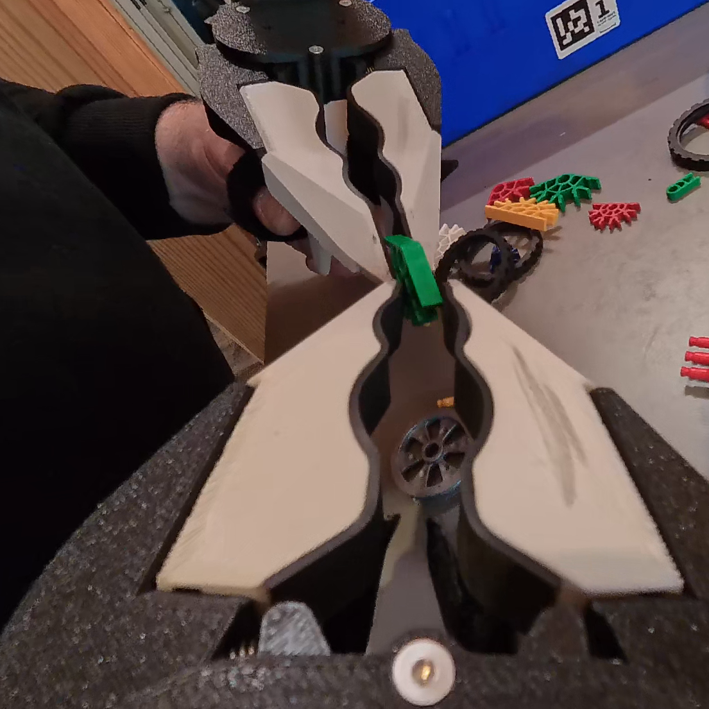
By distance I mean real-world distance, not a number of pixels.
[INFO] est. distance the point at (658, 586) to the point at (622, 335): 150 mm
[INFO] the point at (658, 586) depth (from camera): 59 mm
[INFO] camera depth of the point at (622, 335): 188 mm
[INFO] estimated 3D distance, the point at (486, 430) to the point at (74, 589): 62 mm
